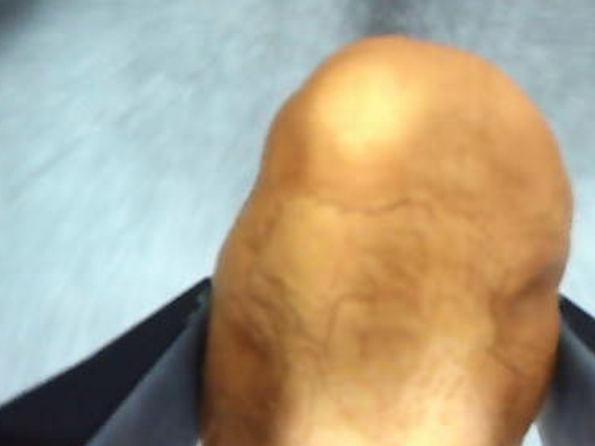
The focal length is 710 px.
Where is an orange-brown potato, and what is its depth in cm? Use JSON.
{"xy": [385, 337], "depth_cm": 8.6}
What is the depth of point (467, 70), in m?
0.099
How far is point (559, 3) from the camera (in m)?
0.166
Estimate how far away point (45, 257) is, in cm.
19.1
